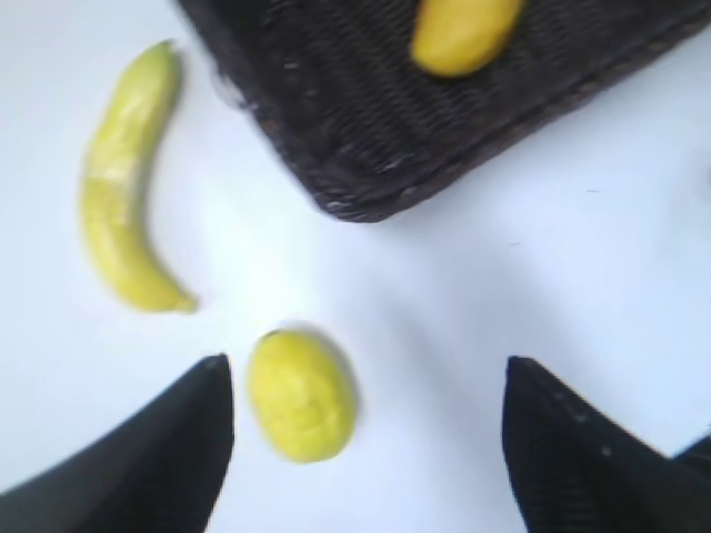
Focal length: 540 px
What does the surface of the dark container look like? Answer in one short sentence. It has a ribbed, woven-looking texture.
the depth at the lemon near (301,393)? 33.7 cm
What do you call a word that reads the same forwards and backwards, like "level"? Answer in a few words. A palindrome
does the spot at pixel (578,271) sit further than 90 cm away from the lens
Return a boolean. false
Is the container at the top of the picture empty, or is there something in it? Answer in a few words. Something yellow is in it
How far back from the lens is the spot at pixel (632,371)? 36.7 cm
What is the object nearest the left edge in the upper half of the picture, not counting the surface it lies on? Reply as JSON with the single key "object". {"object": "banana"}
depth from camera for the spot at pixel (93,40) 40.1 cm
